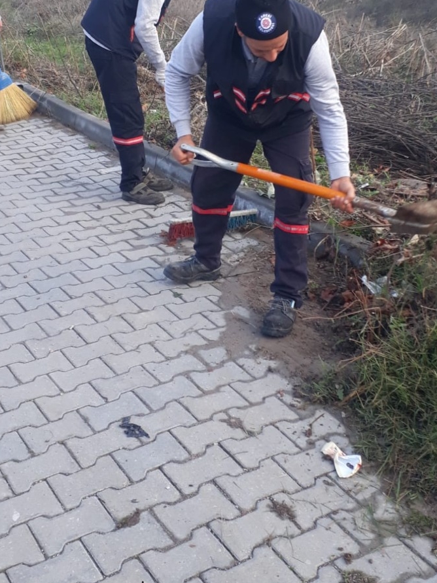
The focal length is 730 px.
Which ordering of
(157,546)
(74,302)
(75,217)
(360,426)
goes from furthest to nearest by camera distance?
(75,217)
(74,302)
(360,426)
(157,546)

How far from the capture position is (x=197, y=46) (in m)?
3.39

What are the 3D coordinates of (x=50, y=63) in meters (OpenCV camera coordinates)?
(-1.96, -2.66, 8.37)

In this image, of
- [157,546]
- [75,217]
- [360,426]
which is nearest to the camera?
[157,546]

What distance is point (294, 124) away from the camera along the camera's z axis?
3.49 metres

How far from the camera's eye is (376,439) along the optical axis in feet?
9.80

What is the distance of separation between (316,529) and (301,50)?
1.92 meters

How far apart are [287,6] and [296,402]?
1.67m

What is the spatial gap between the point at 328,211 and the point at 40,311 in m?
1.79

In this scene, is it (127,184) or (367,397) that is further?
(127,184)

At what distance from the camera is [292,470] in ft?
9.41

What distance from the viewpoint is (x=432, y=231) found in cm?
300

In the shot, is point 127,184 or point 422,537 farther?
point 127,184

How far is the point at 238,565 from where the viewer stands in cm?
247

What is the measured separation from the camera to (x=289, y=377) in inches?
133

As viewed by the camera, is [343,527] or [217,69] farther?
[217,69]

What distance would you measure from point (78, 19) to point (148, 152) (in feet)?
17.4

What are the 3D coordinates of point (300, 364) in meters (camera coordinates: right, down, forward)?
(0.38, 0.33, 3.47)

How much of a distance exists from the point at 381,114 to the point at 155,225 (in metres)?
1.87

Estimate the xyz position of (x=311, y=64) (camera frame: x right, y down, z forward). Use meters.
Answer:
(0.41, -1.01, 3.18)

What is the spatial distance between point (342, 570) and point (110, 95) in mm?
3573

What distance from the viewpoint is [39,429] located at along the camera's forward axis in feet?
9.99

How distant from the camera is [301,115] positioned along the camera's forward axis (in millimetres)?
3475
